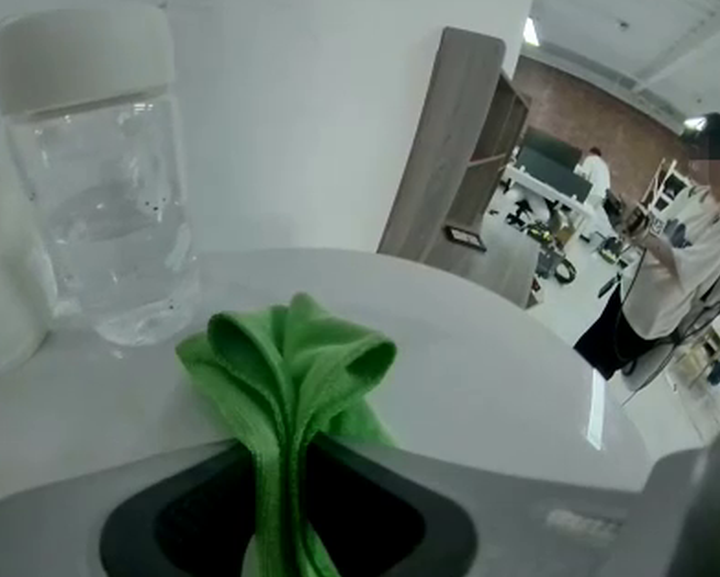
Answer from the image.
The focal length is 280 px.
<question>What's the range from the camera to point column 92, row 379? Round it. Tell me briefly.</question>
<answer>Its depth is about 9 cm.</answer>
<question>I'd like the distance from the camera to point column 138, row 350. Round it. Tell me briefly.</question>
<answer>11 cm or so.</answer>
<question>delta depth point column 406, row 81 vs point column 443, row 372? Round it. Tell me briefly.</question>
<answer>31 cm more distance.</answer>
